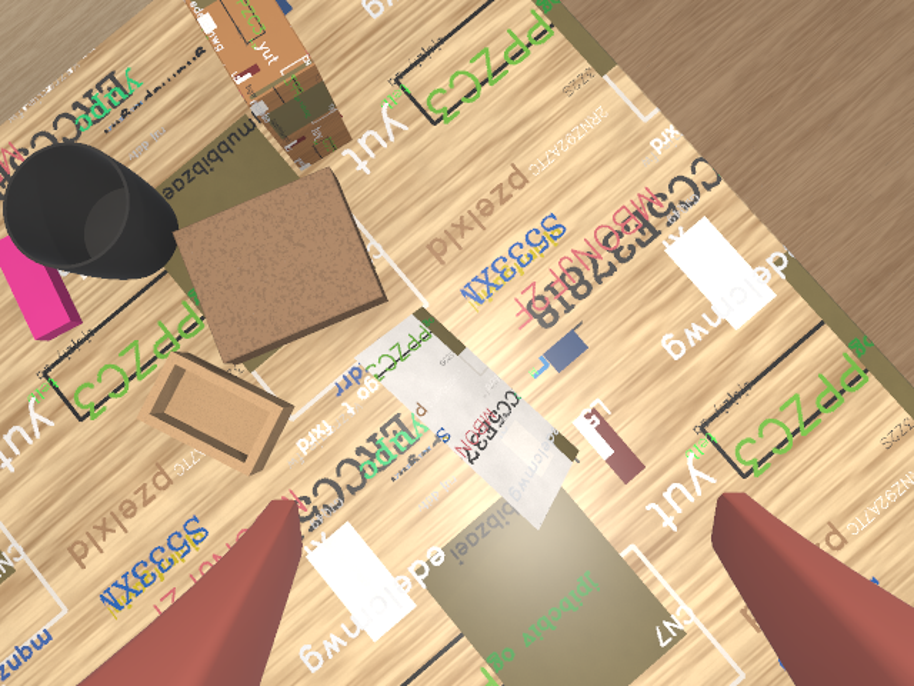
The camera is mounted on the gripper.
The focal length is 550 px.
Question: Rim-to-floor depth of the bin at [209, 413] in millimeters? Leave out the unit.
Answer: 17

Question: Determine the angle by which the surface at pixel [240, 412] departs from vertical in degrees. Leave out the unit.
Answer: 90

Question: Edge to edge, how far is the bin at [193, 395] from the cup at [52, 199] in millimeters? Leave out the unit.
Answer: 55

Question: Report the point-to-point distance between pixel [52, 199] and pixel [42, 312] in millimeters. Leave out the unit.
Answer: 73

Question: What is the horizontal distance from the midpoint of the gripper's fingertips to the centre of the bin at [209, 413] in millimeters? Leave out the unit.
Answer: 167

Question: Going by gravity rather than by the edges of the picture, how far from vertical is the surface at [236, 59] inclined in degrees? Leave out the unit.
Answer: 90

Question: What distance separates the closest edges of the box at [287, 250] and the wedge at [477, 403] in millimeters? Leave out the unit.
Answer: 18

